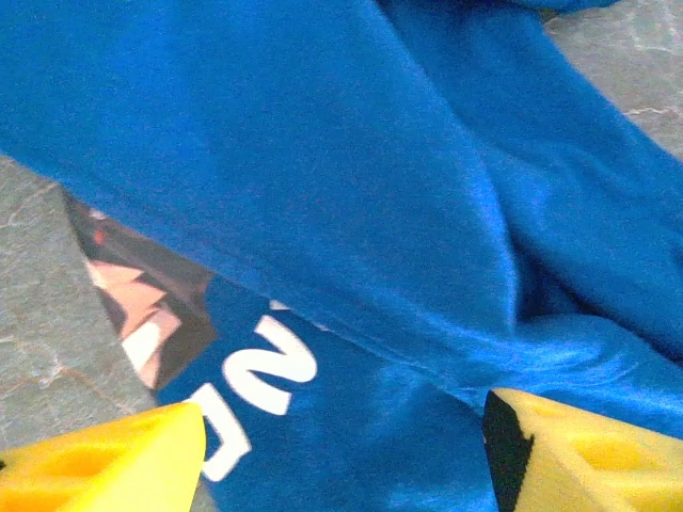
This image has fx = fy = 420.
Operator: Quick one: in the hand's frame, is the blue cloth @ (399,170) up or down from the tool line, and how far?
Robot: Shift 3.8 cm up.
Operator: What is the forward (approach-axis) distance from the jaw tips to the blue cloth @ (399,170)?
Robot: Still 6.7 cm.
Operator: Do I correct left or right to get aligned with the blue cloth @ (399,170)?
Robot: Should be right.
